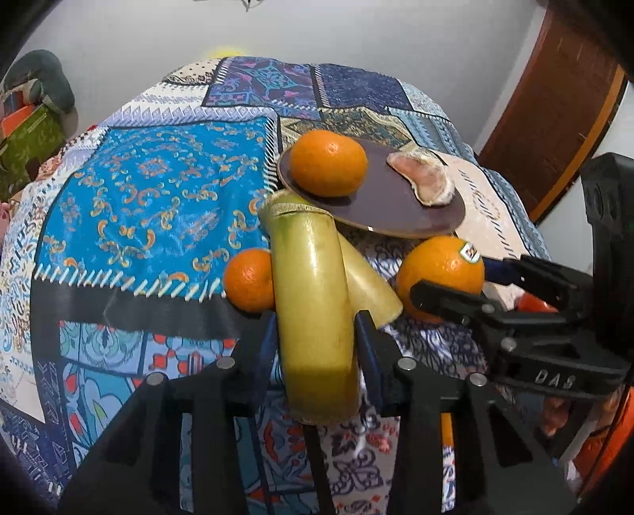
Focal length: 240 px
The camera is separated from pixel (139, 236) by 14.8 cm.
The distance from the camera to pixel (166, 243) is 15.5 cm.
Of pixel (298, 67) and pixel (169, 112), the one sitting further away is pixel (298, 67).
Compared with pixel (139, 252), pixel (508, 127) is farther from the lens by 118.3 cm.
From the viewpoint of this photo, pixel (214, 331) is 13.0 cm away.
